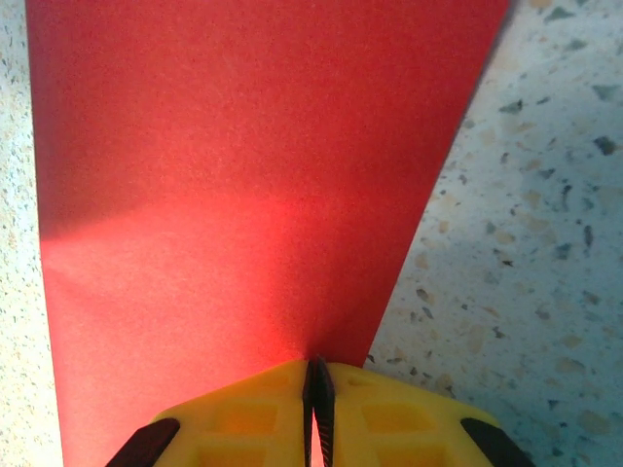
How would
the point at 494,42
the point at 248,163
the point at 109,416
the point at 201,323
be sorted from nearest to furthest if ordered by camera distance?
the point at 494,42
the point at 248,163
the point at 201,323
the point at 109,416

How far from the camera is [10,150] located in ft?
0.526

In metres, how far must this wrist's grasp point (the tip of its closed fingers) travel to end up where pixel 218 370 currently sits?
0.033

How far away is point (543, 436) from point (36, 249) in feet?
0.637

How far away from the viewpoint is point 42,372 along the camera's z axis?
19.7cm

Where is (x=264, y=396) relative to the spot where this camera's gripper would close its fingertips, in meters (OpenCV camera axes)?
(-0.010, -0.005, -0.022)

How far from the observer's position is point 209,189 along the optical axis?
9.4 cm

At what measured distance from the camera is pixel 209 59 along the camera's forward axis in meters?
0.086

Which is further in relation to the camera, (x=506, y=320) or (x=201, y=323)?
(x=201, y=323)

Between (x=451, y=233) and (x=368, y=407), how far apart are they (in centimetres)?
3.5

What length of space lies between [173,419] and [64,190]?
107 mm

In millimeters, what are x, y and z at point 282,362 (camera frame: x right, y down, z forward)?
(-8, 31, 96)

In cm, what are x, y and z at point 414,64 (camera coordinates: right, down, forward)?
(1.7, -2.9, 6.4)

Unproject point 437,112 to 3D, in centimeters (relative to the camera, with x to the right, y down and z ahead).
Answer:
(2.1, -2.1, 6.5)

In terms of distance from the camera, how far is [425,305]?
75 millimetres

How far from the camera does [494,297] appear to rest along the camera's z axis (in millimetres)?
67

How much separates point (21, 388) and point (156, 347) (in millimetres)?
162

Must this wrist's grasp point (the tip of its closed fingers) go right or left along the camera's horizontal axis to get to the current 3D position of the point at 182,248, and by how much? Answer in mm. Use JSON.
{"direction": "left", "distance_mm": 37}

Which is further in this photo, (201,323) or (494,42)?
(201,323)

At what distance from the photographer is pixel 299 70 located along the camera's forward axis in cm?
7.5

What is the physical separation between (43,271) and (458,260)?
0.546 ft

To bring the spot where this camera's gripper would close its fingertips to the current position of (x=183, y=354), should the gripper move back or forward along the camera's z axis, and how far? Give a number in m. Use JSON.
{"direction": "forward", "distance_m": 0.024}

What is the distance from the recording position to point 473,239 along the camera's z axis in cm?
6.7

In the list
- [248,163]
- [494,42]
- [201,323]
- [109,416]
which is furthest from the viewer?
[109,416]

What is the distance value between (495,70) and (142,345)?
126mm

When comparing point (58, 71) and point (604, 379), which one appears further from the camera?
point (58, 71)

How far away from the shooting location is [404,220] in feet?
0.238
